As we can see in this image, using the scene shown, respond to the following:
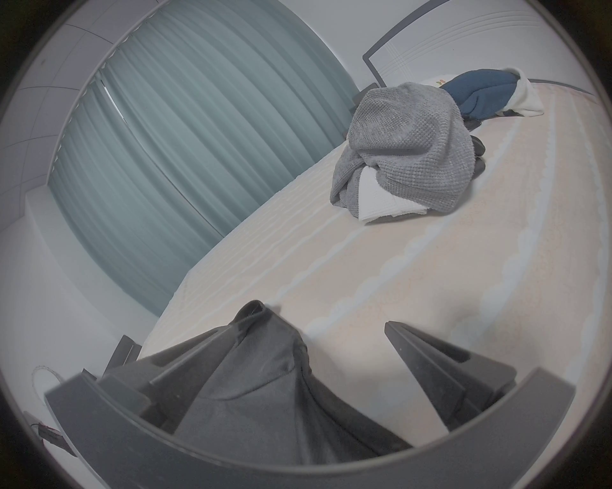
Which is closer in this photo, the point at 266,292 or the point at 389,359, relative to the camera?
the point at 389,359

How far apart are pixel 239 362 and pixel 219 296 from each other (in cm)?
23.8

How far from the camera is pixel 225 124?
0.97 metres

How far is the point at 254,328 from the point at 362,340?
11.0 cm

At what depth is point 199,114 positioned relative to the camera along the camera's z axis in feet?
2.89

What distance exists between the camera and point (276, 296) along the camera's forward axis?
0.675 ft

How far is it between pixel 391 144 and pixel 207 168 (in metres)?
1.36

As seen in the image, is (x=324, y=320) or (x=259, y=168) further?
(x=259, y=168)

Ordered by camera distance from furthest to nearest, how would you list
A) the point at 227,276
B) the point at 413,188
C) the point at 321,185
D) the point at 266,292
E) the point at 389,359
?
the point at 321,185 > the point at 227,276 > the point at 266,292 > the point at 413,188 > the point at 389,359

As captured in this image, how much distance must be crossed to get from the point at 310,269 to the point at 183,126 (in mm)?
1477

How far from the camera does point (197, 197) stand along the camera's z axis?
1164mm

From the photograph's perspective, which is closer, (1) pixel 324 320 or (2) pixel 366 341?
(2) pixel 366 341

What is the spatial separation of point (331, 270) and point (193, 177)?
55.27 inches

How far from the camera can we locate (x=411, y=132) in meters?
0.12

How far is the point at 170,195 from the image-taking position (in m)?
1.11

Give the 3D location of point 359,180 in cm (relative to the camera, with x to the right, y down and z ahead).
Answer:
(7.1, -8.5, 20.5)

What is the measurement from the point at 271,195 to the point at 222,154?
491mm

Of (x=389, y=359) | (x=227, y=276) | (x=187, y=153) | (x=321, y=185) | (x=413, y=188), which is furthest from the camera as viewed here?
(x=187, y=153)

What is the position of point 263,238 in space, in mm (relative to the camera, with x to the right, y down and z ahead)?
(-111, -16, 427)

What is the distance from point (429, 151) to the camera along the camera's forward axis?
110 millimetres

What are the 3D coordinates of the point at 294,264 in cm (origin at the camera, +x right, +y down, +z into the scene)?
(-1.6, 2.8, 23.5)

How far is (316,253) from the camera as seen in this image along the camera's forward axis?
222 millimetres

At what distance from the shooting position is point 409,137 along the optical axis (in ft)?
0.40
